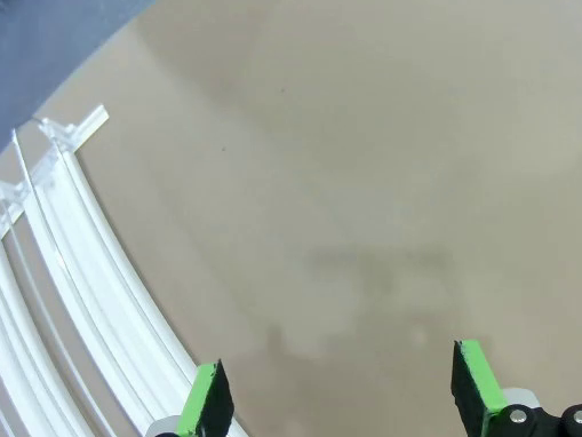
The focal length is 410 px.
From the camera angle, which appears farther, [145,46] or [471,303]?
[145,46]

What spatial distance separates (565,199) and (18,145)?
44.1cm

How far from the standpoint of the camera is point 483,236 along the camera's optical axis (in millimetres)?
228

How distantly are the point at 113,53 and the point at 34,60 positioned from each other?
122.2 cm

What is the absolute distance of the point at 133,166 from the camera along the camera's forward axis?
0.954ft

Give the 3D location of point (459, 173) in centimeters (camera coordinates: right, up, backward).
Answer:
(10.2, 2.9, -23.8)

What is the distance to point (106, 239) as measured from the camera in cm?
28.1

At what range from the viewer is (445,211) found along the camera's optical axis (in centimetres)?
23.6

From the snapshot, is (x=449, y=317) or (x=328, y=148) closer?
(x=449, y=317)

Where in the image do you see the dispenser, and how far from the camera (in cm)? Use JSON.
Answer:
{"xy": [81, 294], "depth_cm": 27.9}

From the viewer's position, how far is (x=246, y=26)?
0.29m

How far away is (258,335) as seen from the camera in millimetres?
248

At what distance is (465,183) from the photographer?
0.775ft

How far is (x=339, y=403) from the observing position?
0.23 m

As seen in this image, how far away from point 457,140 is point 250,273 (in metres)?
0.15

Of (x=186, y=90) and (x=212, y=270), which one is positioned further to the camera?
(x=186, y=90)

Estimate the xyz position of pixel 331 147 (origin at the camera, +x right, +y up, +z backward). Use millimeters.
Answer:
(25, 46, -259)

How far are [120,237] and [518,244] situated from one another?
0.27 metres
